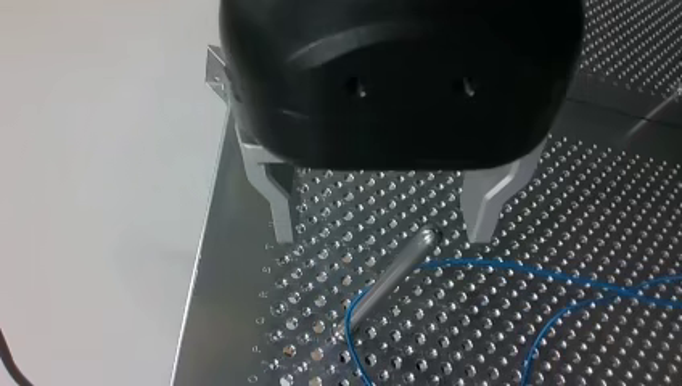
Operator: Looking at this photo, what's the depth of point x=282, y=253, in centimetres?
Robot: 38.2
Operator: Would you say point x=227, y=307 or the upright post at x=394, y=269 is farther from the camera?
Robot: point x=227, y=307
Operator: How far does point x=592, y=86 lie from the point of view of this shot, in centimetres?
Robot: 62.3
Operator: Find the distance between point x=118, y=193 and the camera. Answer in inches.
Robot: 14.8
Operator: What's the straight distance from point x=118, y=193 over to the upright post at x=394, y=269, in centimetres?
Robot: 23.5
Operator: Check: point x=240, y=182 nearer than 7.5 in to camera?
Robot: No
